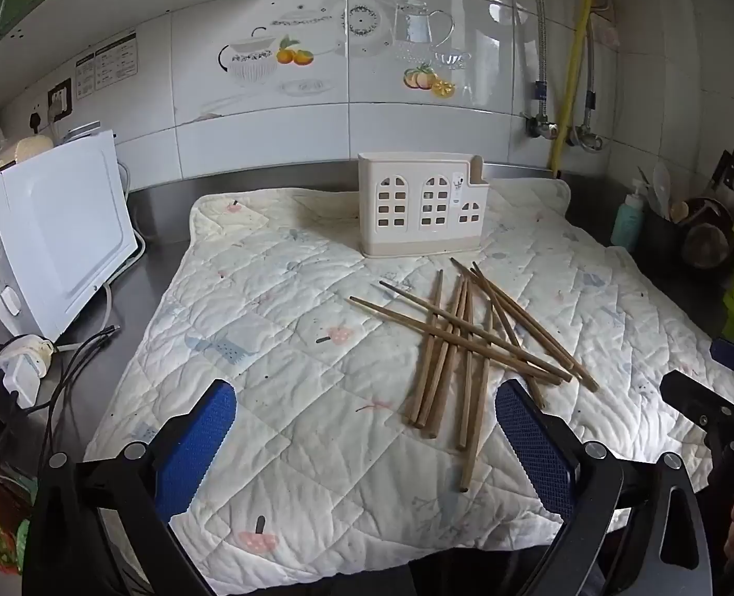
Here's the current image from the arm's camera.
Input: I need to know which is nearer the camera, the point at x=551, y=410 or the point at x=341, y=74.
Output: point at x=551, y=410
Input: I want to know how far the point at x=452, y=293 is from the camera. Answer in cm. Roughly is fine. Just the number.
Output: 38
Input: The point at x=244, y=140 — depth (cm)? Roughly is fine. Just the number.
Output: 50
Input: Given 30cm, is the point at x=213, y=523 nearer the camera than that?
Output: yep
Input: Range to the point at x=548, y=117 (cm)? Roughly is fine. Just the number.
Output: 53
Input: Can you tell how far the point at x=132, y=152 is from the camera (cm)? Roughly is fine. Just the number.
Output: 46
